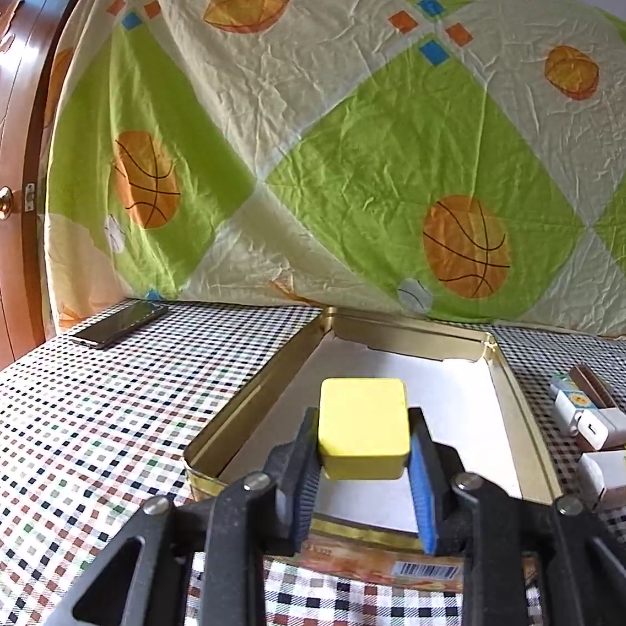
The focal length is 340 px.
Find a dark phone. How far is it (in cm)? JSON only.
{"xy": [104, 332], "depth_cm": 34.6}
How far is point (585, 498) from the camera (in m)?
0.190
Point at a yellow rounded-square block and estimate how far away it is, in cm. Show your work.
Position in the image: (365, 419)
Edges: (363, 378), (363, 479)
Size in pixels = 479 - 378 = 101 px
Real size ≈ 3.4 cm
Distance = focal length × real size / size in pixels = 340 × 3.4 / 101 = 11.4 cm
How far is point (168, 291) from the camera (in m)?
0.467
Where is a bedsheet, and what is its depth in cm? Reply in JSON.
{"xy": [444, 138], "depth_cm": 41.8}
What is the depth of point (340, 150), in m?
0.419
